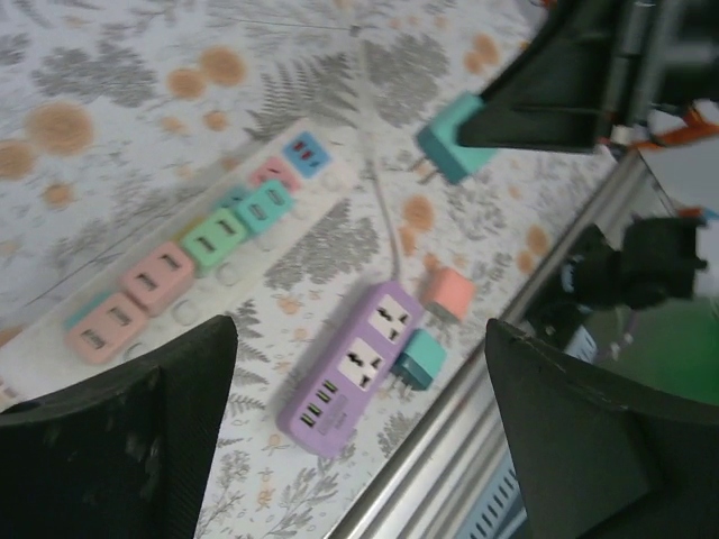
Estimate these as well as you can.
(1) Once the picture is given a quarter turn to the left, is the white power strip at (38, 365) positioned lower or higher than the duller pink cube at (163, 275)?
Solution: lower
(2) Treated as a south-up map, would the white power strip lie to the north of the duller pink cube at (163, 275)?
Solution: yes
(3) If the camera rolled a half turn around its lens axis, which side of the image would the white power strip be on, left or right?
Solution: right
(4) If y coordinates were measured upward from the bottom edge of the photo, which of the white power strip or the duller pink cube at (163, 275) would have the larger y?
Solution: the duller pink cube
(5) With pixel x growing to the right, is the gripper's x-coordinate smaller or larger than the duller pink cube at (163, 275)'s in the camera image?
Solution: larger
